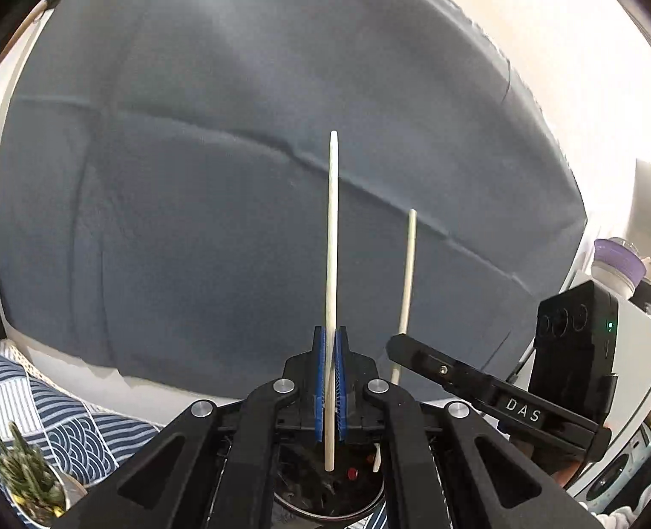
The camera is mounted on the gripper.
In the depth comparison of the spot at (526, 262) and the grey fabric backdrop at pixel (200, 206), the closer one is the grey fabric backdrop at pixel (200, 206).
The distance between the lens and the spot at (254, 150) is 7.9 in.
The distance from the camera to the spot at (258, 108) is 7.3 in.
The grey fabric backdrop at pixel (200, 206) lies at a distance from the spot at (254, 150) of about 2.6 in.
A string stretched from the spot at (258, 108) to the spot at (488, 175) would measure 11.4 in.
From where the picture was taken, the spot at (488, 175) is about 11.2 in away.
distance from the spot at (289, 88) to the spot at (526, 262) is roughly 18.9 in
